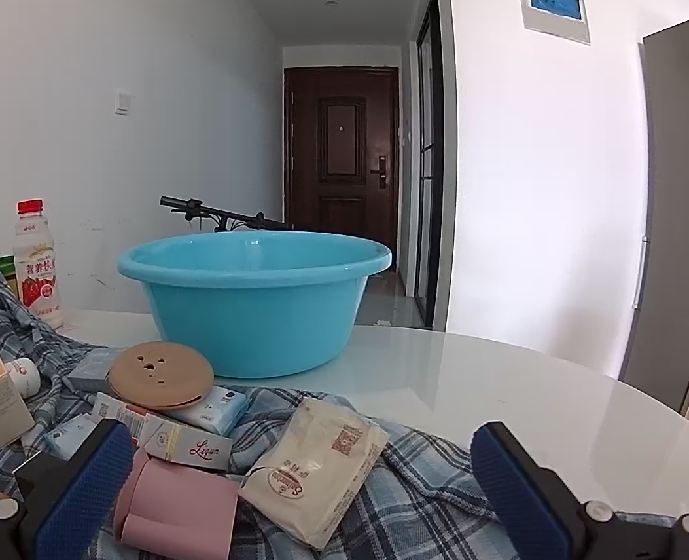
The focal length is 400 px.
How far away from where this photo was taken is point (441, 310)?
5.452 ft

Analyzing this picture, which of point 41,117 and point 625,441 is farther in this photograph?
point 41,117

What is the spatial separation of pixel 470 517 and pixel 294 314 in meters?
0.213

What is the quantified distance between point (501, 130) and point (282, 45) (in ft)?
9.843

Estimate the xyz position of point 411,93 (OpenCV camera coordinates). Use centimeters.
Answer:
(59.8, -158.8, 314.4)

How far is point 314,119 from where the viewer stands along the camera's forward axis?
12.338 ft

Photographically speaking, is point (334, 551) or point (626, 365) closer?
point (334, 551)

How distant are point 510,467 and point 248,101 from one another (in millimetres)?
2960

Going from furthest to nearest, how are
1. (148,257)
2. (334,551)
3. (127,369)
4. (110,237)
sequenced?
(110,237)
(148,257)
(127,369)
(334,551)

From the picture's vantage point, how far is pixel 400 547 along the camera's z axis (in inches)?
6.62

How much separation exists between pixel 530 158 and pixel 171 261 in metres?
1.390

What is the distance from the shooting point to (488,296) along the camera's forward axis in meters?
1.533

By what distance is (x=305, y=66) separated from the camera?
362.1cm

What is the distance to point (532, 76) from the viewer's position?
129.6cm

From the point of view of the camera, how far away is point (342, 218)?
156.92 inches

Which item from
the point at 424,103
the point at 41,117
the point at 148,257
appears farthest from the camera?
the point at 424,103

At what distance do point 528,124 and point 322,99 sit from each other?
278.4 centimetres

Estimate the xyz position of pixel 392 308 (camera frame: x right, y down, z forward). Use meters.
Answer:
(0.355, 0.210, 2.964)

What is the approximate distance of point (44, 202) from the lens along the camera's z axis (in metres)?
0.883

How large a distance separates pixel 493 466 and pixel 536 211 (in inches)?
61.33

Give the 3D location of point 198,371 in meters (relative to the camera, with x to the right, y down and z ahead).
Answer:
(-0.109, 0.068, 0.281)

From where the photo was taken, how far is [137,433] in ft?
0.654
